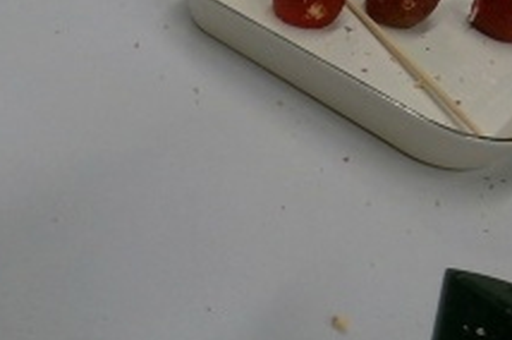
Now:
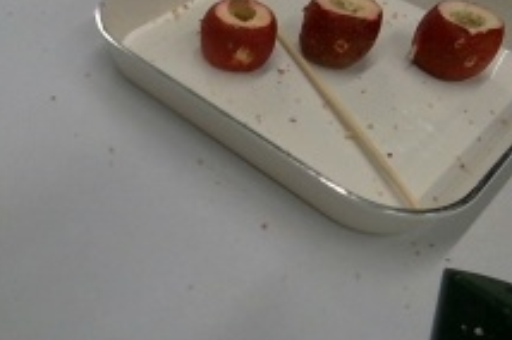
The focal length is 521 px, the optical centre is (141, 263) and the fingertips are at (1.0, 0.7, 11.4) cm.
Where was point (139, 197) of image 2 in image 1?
[226, 131]
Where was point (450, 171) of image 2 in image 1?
out of view
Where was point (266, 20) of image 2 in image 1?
out of view
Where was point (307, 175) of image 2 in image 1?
[389, 105]
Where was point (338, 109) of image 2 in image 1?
[406, 62]
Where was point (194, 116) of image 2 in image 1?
[276, 59]
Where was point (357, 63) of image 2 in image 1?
[420, 23]
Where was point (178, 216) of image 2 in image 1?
[264, 148]
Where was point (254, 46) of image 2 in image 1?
[328, 2]
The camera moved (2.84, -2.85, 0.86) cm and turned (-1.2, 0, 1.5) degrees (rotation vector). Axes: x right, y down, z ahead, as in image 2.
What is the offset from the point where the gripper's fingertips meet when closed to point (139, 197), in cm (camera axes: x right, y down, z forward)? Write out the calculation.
Same point in image 1: (226, 131)
Lens distortion: small
Corrected for the turn = (226, 131) rotated by (1.2, 0, -1.5) degrees = (223, 117)
Parallax in x = 223 − 139 = 84 px
Pixels from centre = 223 − 141 = 82 px
Depth = (focal length × move right − pixels from centre × move ahead) ÷ parallax = (521 × 2.84 − 82 × 0.86) ÷ 84 = (1479.64 − 70.52) ÷ 84 = 1409.12 ÷ 84 = 16.8 cm
Right of the camera = (x − centre x) × depth ÷ focal length = (139 − 141) × 16.8 ÷ 521 = -0.1 cm
Down from the camera = (y − centre y) × depth ÷ focal length = (197 − 263) × 16.8 ÷ 521 = -2.1 cm
Offset = (right, down, depth) − fingertips = (-0.1, -2.1, 16.8) − (1.0, 0.7, 11.4) = (-1.1, -2.8, 5.4) cm
Would closing now pinch that exact spot? no
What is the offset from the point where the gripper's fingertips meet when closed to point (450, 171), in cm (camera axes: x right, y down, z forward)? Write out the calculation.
Same point in image 1: out of view, so can't triangulate
Depth by eye ≈ 17.8 cm
Right of the camera ≈ 10.7 cm
Down from the camera ≈ -3.2 cm
Offset = (right, down, depth) − fingertips = (10.7, -3.2, 17.8) − (1.0, 0.7, 11.4) = (9.7, -3.9, 6.4) cm
Would closing now pinch that exact spot? no
